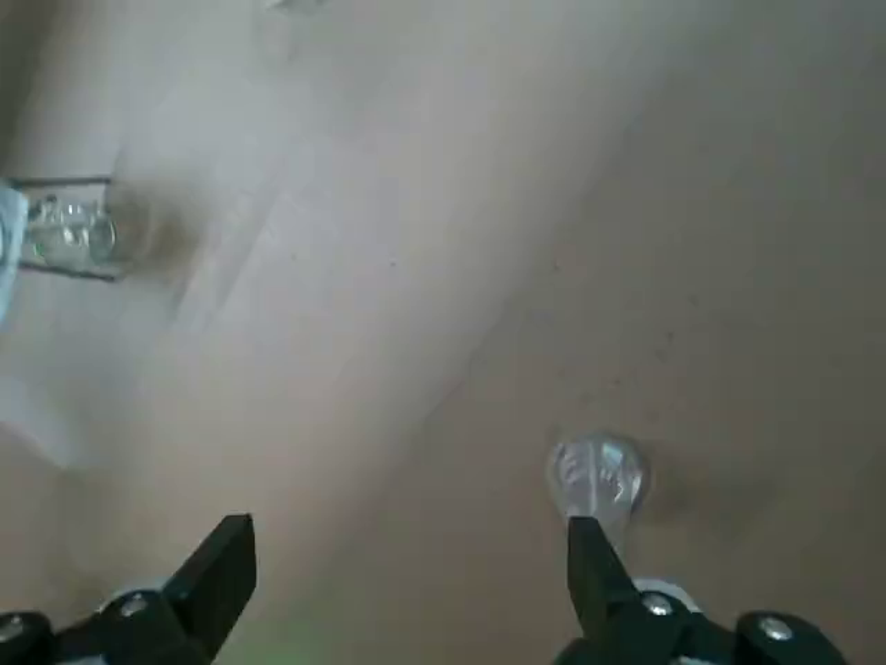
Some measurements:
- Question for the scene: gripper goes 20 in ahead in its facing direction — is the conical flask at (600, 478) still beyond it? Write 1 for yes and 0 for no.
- 0
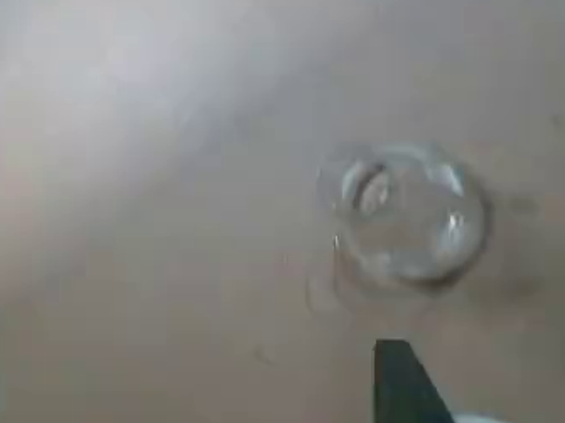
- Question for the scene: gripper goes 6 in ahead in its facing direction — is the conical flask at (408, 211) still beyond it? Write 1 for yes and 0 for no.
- 1
